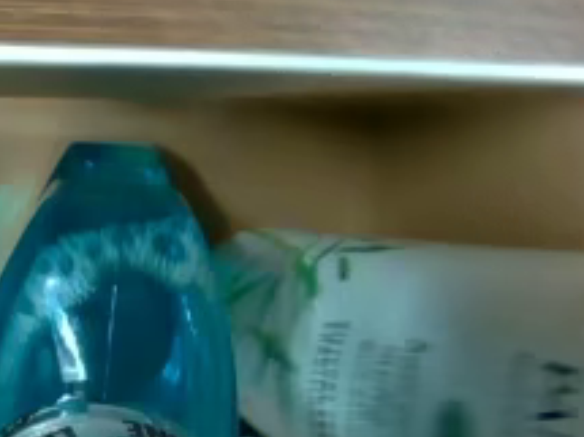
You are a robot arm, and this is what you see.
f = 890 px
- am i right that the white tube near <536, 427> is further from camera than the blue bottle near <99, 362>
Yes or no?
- Yes.
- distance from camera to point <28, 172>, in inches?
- I'd say 9 in.
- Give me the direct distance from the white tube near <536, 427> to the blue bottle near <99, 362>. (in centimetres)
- 7 cm or so.
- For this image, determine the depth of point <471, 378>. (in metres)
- About 0.16 m from the camera.
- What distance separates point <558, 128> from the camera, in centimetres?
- About 22 cm.
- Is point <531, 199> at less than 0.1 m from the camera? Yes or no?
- No.
